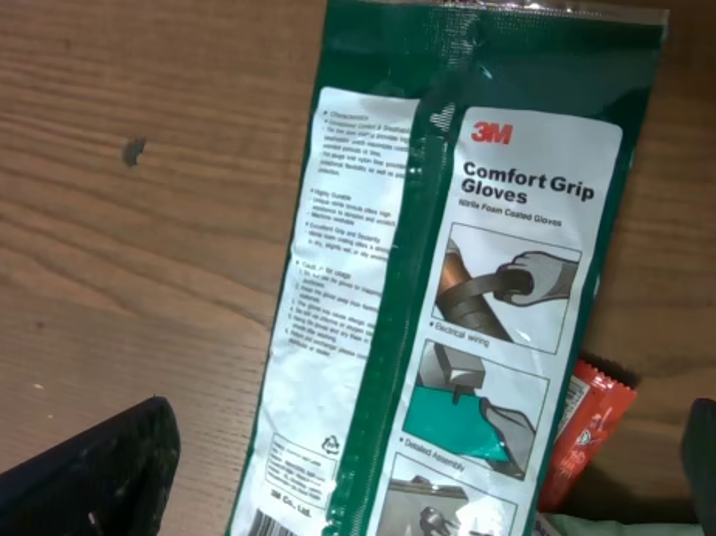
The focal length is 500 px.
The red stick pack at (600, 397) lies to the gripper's right.
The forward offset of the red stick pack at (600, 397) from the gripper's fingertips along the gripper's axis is 9.7 cm.
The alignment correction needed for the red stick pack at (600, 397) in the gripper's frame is 7.3 cm right and 6.9 cm down.
